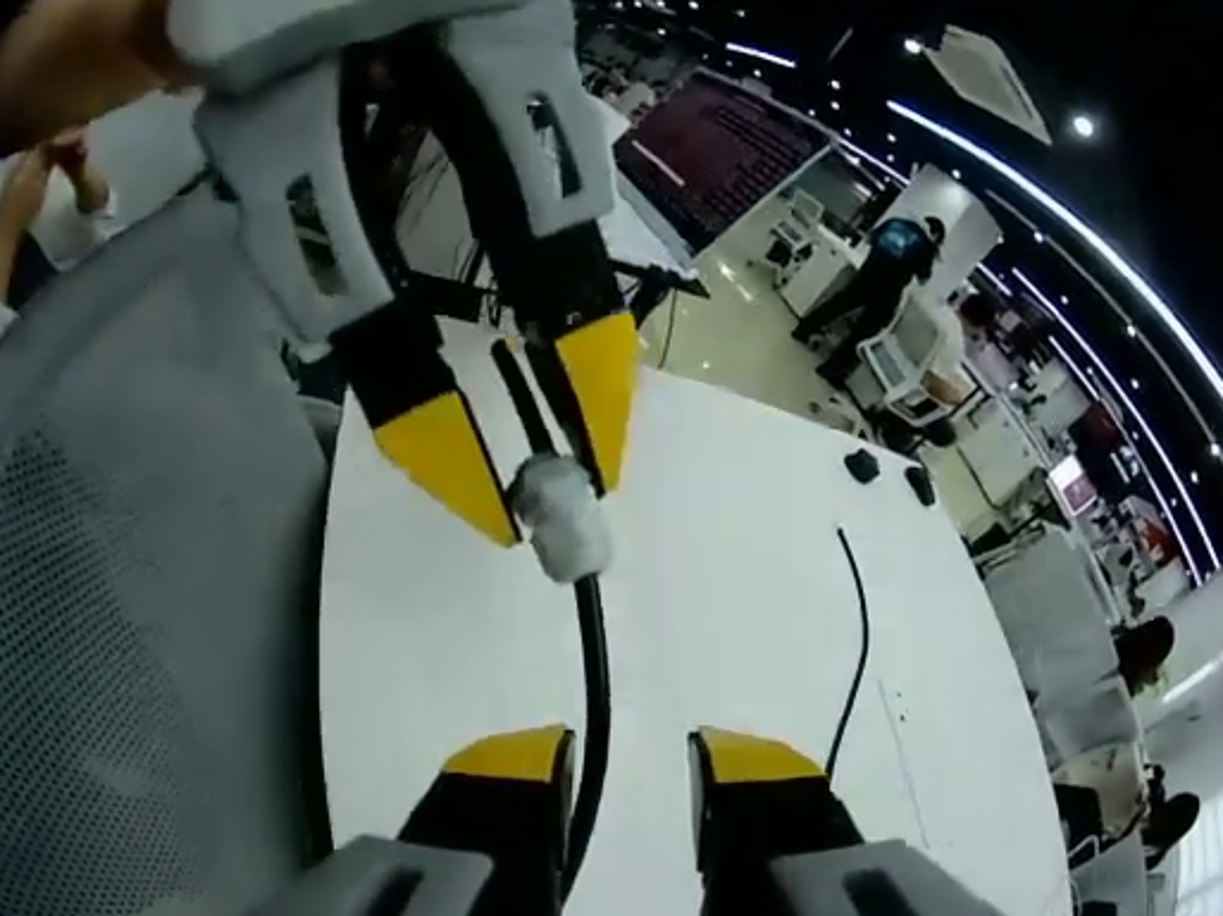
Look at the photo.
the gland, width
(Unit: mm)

19 mm.

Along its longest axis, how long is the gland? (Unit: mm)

33 mm.

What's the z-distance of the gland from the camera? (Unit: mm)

113 mm.

